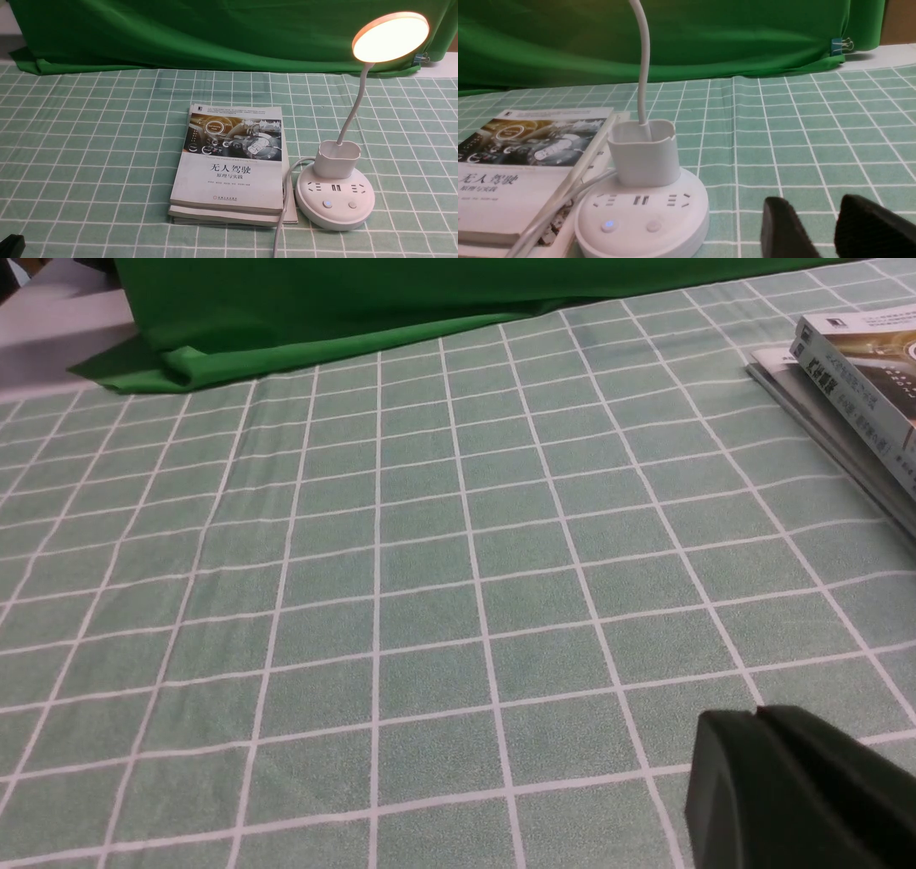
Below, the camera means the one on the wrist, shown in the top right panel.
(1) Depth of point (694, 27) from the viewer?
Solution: About 0.646 m
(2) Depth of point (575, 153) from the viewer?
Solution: About 0.405 m
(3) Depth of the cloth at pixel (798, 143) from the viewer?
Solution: About 0.445 m
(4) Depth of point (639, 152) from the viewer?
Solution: About 0.325 m
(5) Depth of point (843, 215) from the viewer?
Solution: About 0.106 m
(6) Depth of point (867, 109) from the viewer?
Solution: About 0.507 m
